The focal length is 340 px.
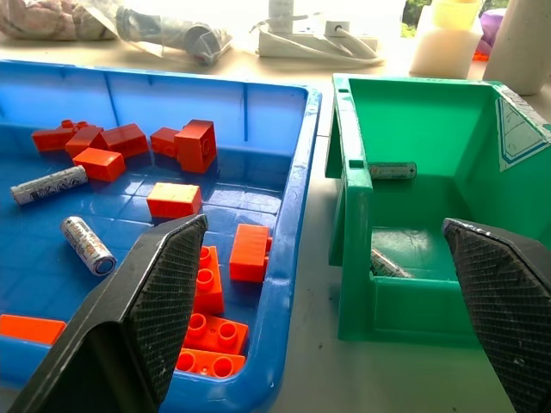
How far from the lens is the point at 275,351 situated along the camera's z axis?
0.118m

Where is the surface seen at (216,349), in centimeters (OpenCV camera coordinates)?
(-2.7, 7.1, 16.6)

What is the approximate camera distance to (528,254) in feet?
0.226

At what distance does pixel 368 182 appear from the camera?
157mm

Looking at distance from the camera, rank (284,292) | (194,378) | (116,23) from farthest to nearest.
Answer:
(116,23)
(284,292)
(194,378)

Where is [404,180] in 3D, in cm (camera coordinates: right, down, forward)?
(12.4, -2.4, 31.7)

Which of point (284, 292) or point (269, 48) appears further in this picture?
point (269, 48)

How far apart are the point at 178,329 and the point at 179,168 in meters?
0.266

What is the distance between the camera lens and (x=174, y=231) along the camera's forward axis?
81 millimetres

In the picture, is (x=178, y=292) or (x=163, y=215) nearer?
(x=178, y=292)

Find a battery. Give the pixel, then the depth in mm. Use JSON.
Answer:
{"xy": [389, 264], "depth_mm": 216}

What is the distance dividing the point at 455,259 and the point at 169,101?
30.2 cm

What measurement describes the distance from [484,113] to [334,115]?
0.415 ft

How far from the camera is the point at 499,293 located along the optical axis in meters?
0.073

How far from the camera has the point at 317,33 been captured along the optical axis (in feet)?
1.961

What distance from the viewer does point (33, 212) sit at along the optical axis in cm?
26.8

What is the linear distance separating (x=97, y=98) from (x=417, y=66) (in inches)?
20.14

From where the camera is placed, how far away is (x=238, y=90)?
0.313 metres
